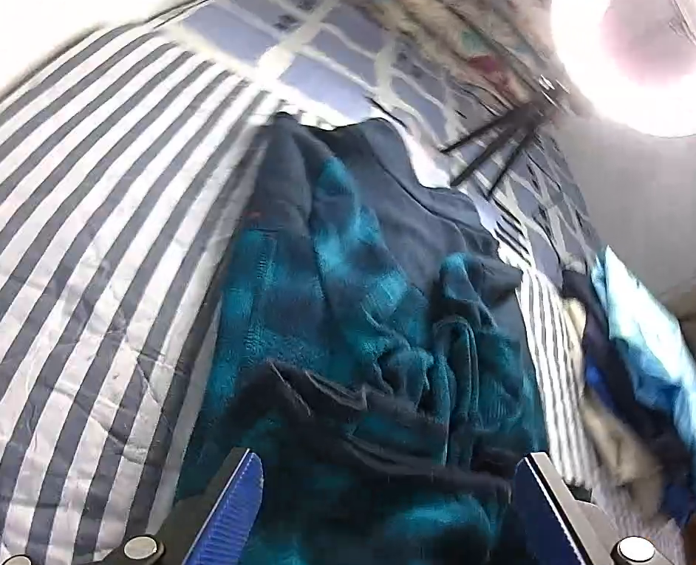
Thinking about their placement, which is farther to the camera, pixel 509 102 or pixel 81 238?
pixel 509 102

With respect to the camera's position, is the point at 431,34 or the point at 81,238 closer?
the point at 81,238

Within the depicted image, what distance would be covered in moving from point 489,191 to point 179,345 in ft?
1.82

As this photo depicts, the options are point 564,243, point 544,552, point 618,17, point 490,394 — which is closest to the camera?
point 544,552

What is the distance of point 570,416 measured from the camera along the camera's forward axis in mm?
466

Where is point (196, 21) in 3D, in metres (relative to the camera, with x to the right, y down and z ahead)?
(-0.197, -0.337, 0.484)

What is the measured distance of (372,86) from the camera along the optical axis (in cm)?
65.7

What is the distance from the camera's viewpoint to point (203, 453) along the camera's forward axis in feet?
0.59

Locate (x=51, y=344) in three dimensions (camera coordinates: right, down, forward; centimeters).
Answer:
(-15.5, 2.6, 19.7)

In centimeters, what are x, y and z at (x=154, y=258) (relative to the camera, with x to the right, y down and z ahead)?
(-12.2, -1.8, 26.7)

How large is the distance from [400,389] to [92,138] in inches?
11.14

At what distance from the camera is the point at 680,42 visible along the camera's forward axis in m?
0.43

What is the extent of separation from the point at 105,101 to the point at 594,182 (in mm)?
1822

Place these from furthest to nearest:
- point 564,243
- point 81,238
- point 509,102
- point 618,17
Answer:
point 509,102
point 564,243
point 618,17
point 81,238

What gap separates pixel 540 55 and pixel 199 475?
109.6 centimetres

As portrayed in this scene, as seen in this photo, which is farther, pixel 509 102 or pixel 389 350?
pixel 509 102

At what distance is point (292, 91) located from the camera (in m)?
0.50

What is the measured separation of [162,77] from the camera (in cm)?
36.4

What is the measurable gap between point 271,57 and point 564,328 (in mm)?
537

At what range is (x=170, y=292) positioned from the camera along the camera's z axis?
260mm

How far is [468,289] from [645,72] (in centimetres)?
42.6

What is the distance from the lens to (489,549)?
20.2 centimetres

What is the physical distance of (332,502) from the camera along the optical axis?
0.634 ft
